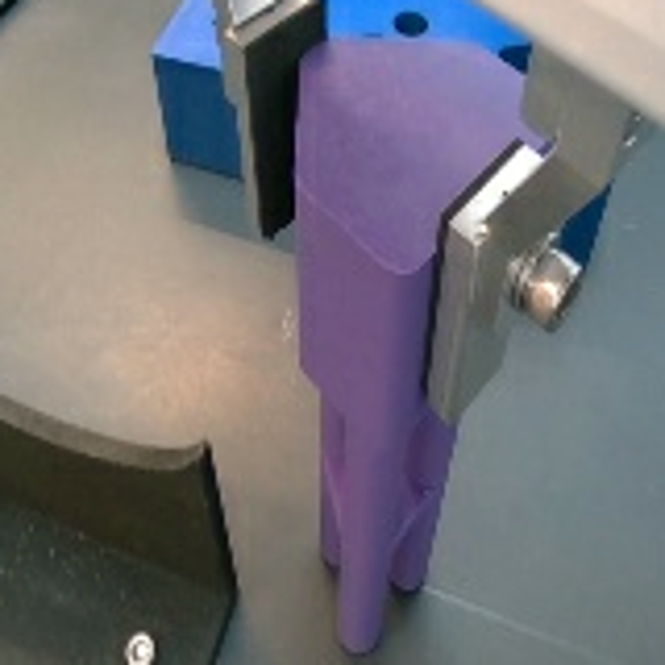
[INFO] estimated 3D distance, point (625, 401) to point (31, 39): 39.7 cm.
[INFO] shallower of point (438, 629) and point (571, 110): Point (571, 110).
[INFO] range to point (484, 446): 27.4 cm.
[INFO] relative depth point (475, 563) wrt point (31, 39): -18.9 cm.
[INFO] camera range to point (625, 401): 28.6 cm.
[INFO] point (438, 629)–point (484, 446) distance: 6.6 cm.
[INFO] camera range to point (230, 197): 35.6 cm.
